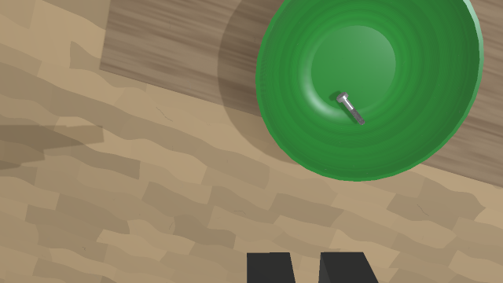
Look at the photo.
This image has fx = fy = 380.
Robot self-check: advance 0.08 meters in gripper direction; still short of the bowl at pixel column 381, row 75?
Yes

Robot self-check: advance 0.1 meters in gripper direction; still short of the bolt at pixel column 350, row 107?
Yes

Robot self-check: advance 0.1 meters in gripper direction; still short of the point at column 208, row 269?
Yes

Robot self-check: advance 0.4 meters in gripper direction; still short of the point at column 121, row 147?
No

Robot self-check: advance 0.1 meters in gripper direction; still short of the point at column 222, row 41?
Yes

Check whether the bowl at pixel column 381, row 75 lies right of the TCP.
Yes

